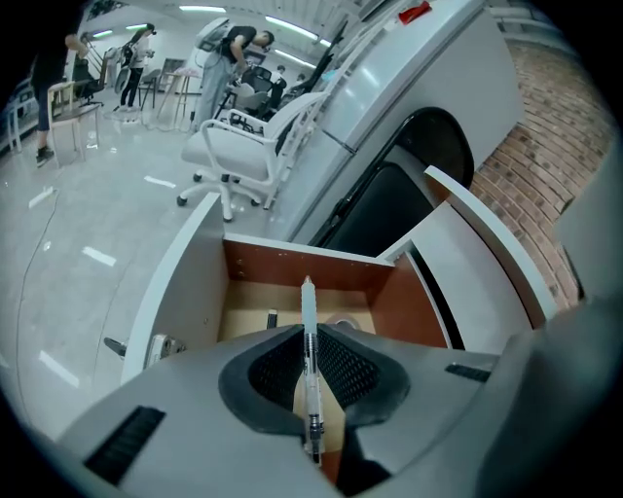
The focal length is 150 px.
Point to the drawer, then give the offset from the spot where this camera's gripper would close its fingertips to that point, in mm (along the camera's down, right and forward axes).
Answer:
[247,303], offset (35, -108, 111)

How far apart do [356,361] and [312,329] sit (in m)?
0.052

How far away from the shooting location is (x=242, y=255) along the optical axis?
0.618 ft

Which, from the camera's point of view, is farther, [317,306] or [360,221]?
[360,221]

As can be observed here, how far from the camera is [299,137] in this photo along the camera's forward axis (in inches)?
30.06

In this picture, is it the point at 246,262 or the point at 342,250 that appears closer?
the point at 246,262

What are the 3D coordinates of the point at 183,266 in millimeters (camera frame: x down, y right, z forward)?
(11, -83, 80)

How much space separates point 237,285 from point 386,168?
47.5 cm

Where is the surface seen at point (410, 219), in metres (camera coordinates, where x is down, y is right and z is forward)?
(-0.116, 0.386, 0.494)

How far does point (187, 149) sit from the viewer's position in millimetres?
479

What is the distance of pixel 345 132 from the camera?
34.6 centimetres

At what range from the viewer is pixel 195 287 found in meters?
0.101

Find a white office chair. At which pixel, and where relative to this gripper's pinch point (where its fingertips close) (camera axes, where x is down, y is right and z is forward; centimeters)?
(243,157), offset (-48.4, -31.2, 47.4)

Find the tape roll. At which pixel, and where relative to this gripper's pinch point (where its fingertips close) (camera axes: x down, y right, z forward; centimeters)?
(341, 320), offset (5.7, 4.2, 10.4)

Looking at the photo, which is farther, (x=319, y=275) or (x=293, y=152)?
(x=293, y=152)

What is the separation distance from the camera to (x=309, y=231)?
1.887 feet

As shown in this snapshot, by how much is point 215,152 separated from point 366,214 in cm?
68.8

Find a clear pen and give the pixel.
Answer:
[310,362]

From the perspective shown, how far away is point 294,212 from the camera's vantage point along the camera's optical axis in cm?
54.5

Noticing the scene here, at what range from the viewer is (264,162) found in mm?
640

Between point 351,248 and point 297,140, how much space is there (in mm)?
742
